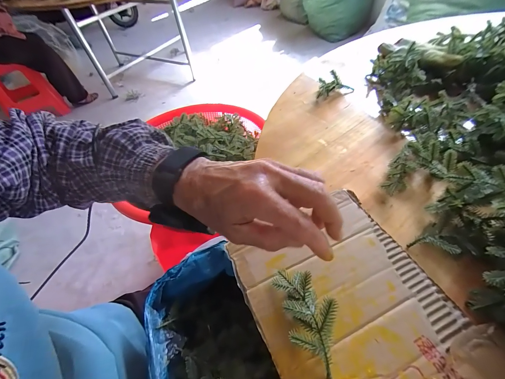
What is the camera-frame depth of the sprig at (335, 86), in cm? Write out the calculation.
Edges: (317, 91), (354, 90)
True size across the view ≈ 7.2 cm
Apparent size = sqrt((354 - 317)^2 + (91 - 90)^2) = 37 px
Focal length ≈ 240 px
Depth = focal length * true size / apparent size = 240 * 7.2 / 37 = 46.7 cm
